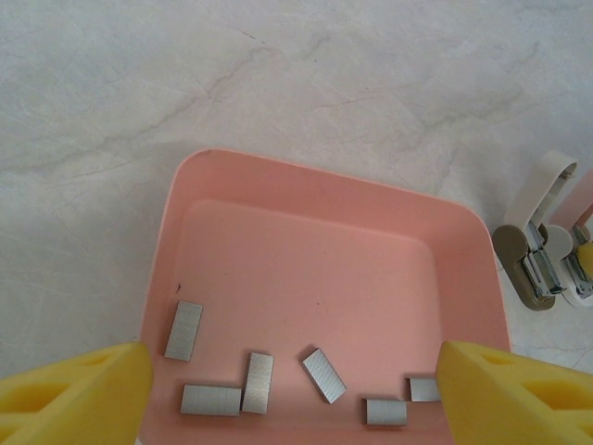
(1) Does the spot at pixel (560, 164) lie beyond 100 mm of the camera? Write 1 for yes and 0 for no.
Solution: 1
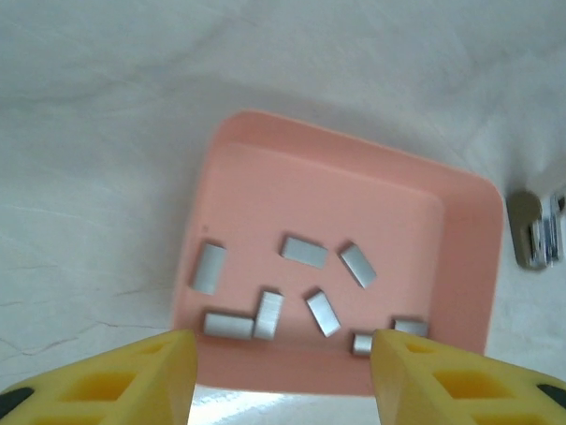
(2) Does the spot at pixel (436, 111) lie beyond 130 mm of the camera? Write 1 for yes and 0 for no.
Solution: 1
